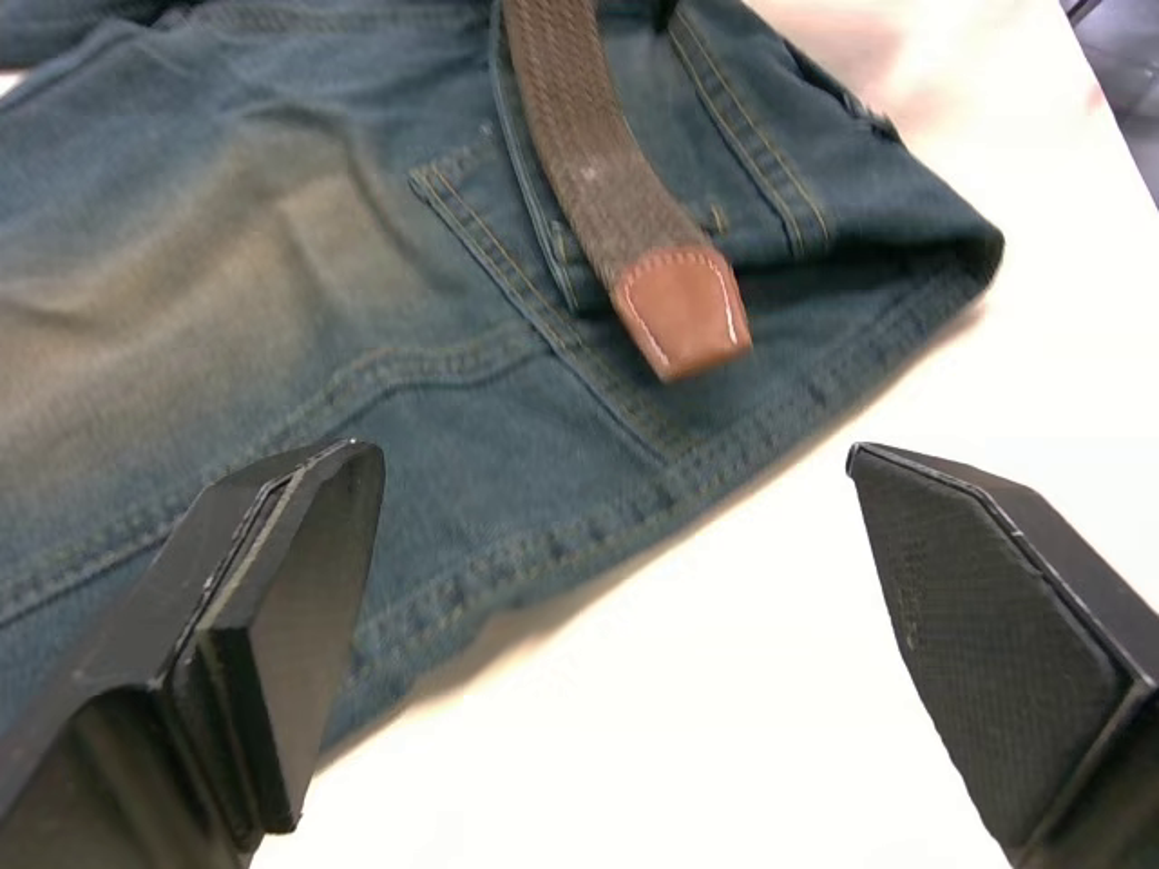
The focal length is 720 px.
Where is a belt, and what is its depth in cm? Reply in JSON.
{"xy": [622, 216], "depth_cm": 22.9}
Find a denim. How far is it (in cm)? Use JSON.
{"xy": [283, 227], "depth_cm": 28.0}
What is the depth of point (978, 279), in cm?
23.5
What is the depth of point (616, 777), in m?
0.174
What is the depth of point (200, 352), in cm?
24.9
